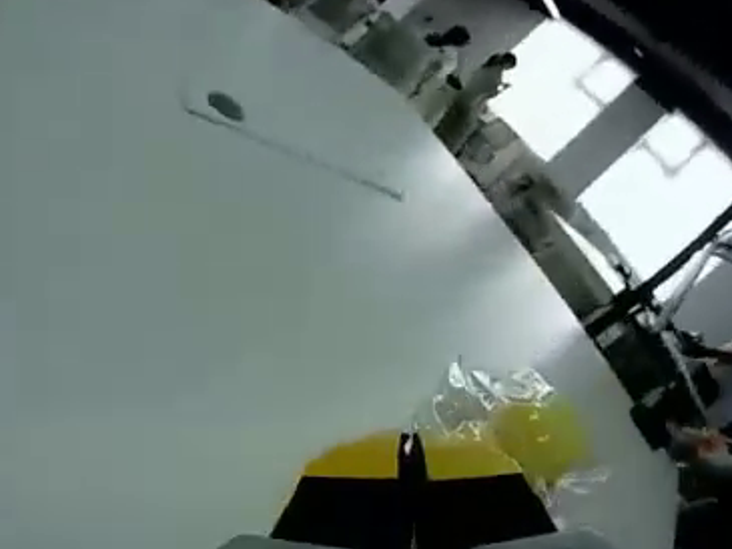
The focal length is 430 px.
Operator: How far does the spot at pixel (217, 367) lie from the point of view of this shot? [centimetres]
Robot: approx. 18 cm
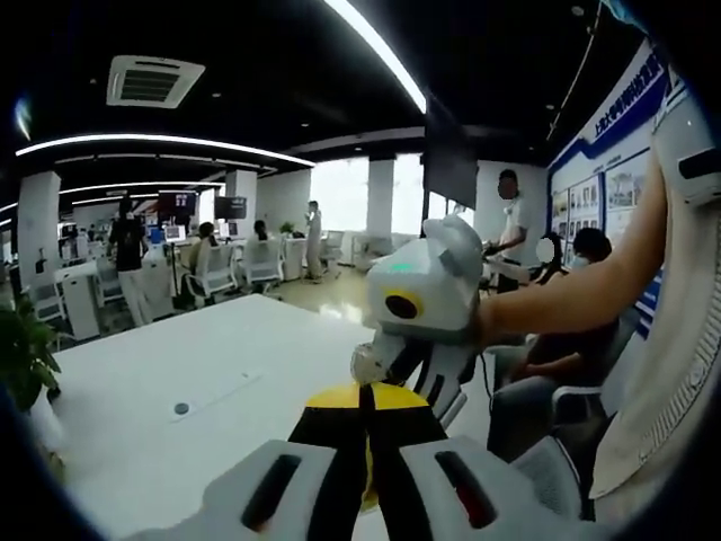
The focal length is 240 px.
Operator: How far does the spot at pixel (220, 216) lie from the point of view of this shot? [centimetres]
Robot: approx. 307 cm
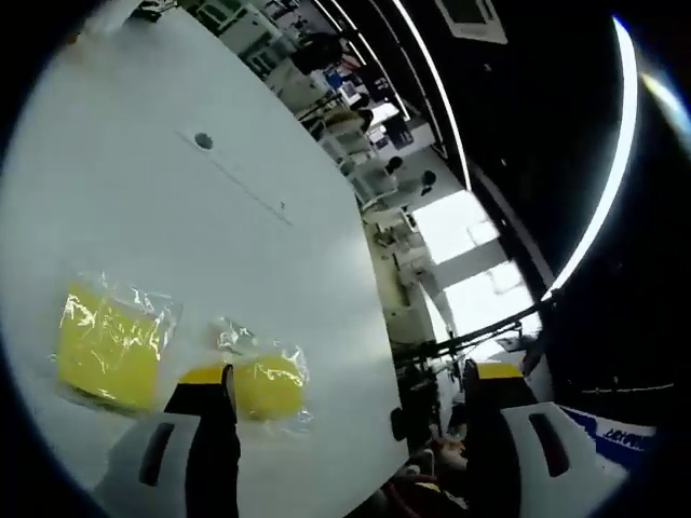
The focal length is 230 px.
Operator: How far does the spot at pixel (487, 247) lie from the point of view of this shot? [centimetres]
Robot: approx. 452 cm
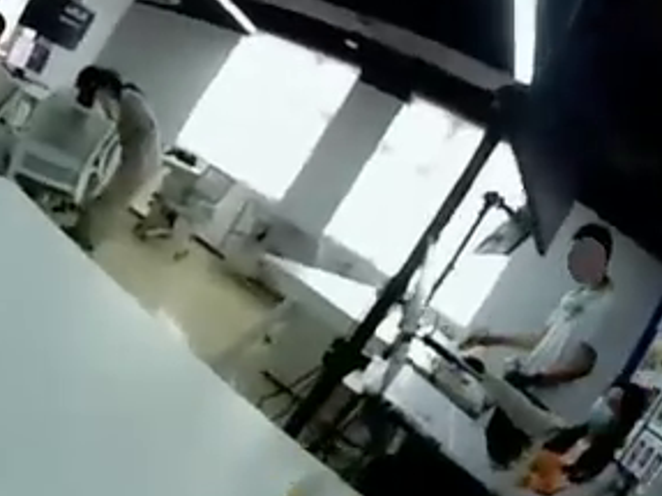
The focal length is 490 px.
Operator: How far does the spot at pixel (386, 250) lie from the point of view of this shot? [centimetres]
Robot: approx. 481 cm
